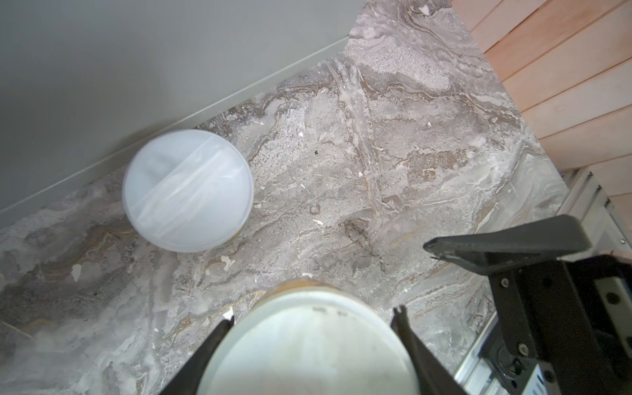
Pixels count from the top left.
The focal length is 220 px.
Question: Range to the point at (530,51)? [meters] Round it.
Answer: 0.40 meters

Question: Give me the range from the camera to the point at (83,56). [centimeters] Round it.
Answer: 12 centimeters

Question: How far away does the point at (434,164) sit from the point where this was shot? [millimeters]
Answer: 316 millimeters

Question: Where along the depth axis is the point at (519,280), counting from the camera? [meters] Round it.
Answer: 0.16 meters

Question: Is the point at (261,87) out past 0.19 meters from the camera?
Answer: yes

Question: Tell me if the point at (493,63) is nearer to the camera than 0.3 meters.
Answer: no

